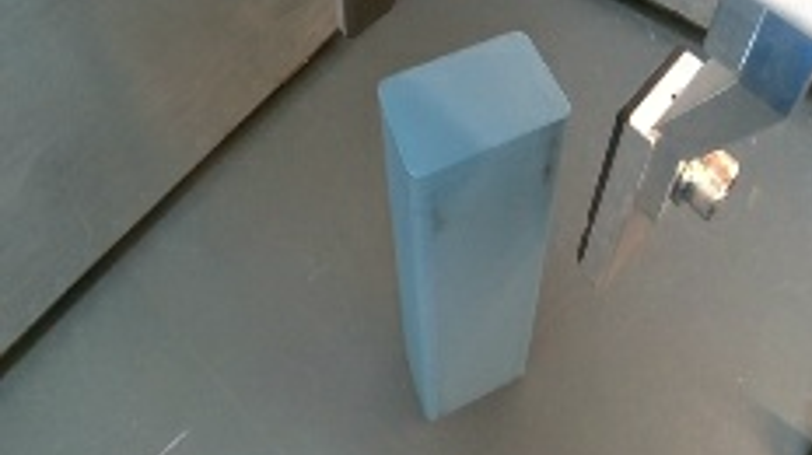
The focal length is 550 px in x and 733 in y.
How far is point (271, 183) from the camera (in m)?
0.251
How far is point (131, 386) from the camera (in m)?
0.206
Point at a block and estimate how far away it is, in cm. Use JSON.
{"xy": [474, 138], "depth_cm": 12.4}
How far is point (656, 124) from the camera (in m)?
0.104
